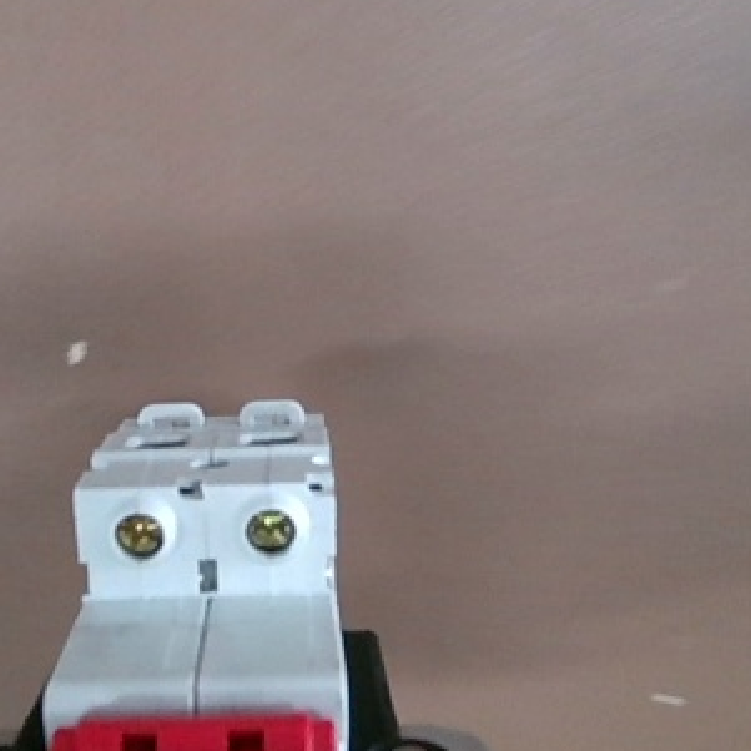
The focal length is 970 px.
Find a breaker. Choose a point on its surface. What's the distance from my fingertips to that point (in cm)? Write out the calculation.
Where the fingertips would meet: at (222, 682), depth ≈ 16.4 cm
Breaker: at (193, 707), depth ≈ 11.8 cm
Forward = object depth - fingertip depth = 11.8 - 16.4 = -4.6 cm
Right of the fingertips ≈ 0.0 cm
Down from the fingertips ≈ -1.4 cm
Distance = sqrt(forward^2 + right^2 + down^2) = sqrt((-4.6)^2 + 0.0^2 + (-1.4)^2) = 4.8 cm
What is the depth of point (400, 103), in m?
0.20
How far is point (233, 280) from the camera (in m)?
0.21
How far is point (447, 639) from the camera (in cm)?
21.7
